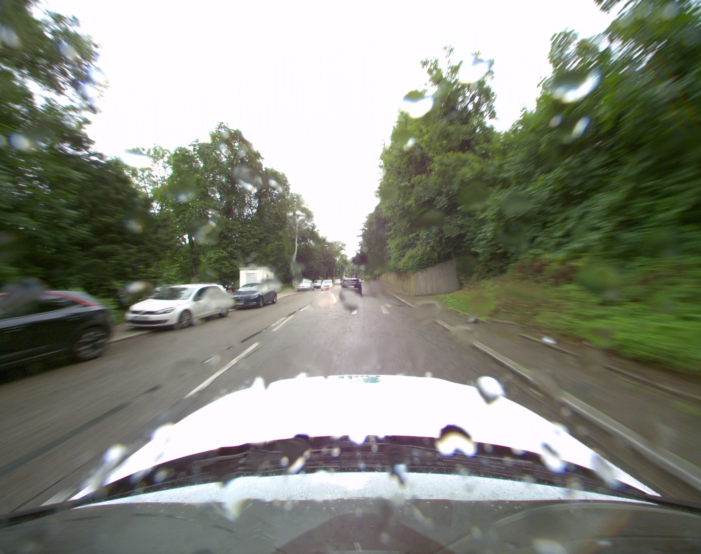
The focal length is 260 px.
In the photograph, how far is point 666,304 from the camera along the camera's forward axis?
402 cm

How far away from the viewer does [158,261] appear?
11993 mm

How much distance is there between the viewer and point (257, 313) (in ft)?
41.2

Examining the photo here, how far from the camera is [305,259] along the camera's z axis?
48.5 meters

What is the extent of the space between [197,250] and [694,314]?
45908 millimetres

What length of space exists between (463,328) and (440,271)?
12.8 metres

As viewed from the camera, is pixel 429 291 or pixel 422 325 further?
pixel 429 291

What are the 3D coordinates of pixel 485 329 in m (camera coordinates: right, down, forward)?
(3.43, 1.40, 6.90)

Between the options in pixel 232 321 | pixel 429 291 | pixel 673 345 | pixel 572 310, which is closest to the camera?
pixel 673 345

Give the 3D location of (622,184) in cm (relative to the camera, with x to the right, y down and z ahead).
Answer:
(635, -214, 623)

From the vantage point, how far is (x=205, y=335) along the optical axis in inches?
296

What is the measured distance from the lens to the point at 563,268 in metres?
6.71

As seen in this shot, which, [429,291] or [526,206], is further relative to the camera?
[429,291]

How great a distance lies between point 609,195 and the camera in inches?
225

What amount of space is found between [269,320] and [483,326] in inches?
288

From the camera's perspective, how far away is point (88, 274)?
9.12 metres

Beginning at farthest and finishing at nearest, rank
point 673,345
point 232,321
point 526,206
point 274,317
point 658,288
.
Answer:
point 274,317, point 232,321, point 526,206, point 658,288, point 673,345

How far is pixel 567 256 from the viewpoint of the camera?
6.88 metres

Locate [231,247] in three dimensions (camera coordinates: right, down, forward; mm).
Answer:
(-16165, -3538, 34269)

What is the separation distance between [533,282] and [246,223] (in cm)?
3809

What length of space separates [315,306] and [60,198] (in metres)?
10.3

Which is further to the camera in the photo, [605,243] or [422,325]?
[422,325]

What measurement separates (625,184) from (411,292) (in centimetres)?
1514
